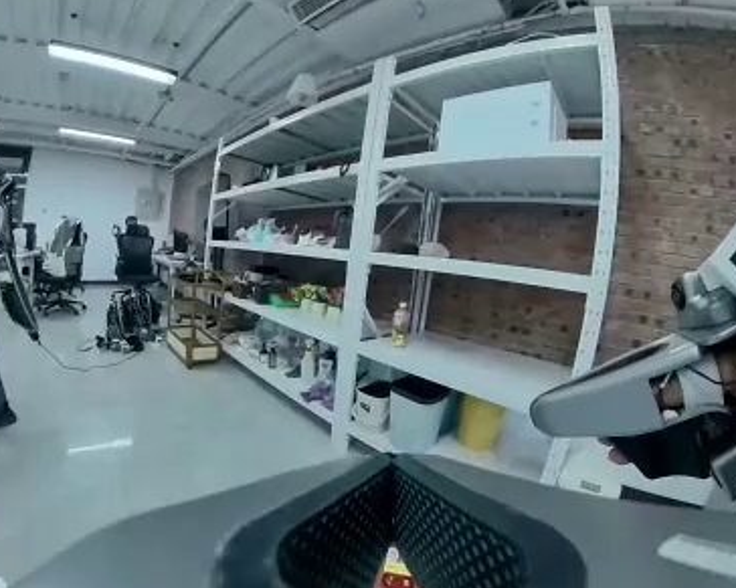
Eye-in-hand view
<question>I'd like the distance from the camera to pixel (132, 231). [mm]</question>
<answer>3782</answer>
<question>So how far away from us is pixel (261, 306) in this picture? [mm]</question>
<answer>2002</answer>
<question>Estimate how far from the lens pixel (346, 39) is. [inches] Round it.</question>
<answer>73</answer>
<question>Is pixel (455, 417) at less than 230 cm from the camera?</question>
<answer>Yes</answer>
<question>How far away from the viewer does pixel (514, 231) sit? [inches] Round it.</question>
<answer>60</answer>
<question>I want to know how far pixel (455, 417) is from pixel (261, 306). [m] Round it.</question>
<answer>1.40</answer>
